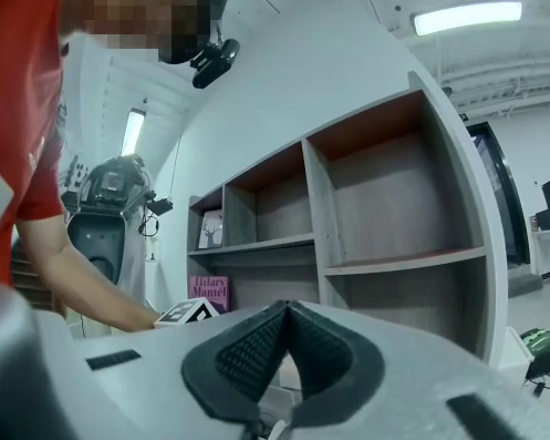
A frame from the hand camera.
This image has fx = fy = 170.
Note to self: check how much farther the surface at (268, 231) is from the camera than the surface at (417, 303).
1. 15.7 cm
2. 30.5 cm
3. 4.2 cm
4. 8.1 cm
2.
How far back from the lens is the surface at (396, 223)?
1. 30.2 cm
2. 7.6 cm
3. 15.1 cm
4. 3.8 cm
1.
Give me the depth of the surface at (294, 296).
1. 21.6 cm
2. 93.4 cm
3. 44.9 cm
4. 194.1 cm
3.
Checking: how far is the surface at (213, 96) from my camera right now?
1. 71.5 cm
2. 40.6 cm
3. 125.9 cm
3.
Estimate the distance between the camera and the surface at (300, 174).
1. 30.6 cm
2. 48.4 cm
2.
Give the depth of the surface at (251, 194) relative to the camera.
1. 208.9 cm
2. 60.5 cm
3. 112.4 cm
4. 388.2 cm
2.
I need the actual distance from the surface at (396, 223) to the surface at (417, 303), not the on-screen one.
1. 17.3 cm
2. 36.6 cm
1.
